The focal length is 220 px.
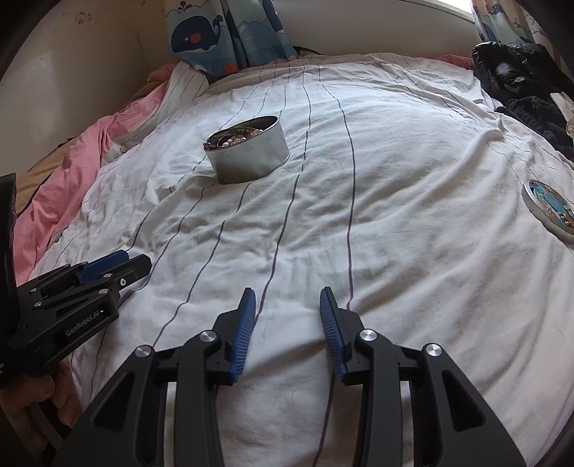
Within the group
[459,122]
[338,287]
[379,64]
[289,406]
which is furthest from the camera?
[379,64]

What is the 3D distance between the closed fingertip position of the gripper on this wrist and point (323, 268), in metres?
0.03

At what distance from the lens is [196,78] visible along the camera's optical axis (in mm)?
647

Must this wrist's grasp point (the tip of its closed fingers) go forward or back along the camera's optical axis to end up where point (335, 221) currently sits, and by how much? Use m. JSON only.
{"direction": "forward", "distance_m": 0.040}

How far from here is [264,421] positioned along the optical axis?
78mm

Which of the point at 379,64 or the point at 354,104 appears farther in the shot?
the point at 379,64

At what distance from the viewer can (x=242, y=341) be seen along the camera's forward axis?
8.8 centimetres

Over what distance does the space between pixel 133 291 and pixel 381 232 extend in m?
0.20

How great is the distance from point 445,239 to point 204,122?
493 mm

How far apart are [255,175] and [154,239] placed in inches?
5.04

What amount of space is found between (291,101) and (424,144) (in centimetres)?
35.6

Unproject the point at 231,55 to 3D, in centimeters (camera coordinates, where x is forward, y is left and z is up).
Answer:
(67.2, 24.1, 78.9)

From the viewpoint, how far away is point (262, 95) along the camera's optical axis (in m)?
0.52

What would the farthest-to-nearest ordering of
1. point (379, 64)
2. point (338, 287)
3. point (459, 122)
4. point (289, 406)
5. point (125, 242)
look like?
point (379, 64) → point (459, 122) → point (125, 242) → point (338, 287) → point (289, 406)

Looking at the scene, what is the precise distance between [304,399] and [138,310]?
13.1 cm

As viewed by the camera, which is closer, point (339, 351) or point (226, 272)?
point (339, 351)

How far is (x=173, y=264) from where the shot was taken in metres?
0.17

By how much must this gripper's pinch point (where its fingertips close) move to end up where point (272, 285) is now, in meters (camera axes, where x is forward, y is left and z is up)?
(0.014, 0.011, 0.008)

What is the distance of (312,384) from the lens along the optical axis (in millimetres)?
90

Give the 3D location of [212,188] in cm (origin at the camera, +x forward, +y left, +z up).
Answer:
(22.8, 8.3, 5.8)

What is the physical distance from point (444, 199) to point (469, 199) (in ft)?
0.09

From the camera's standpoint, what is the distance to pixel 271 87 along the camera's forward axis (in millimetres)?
559

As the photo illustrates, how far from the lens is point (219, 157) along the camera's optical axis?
0.723 ft

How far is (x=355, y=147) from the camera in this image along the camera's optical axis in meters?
0.22

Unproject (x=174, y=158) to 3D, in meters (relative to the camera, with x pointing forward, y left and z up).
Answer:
(0.296, 0.178, 0.129)

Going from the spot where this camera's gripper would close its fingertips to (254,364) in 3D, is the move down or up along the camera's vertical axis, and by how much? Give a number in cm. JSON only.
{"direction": "down", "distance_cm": 2.5}

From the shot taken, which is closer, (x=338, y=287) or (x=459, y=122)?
(x=338, y=287)
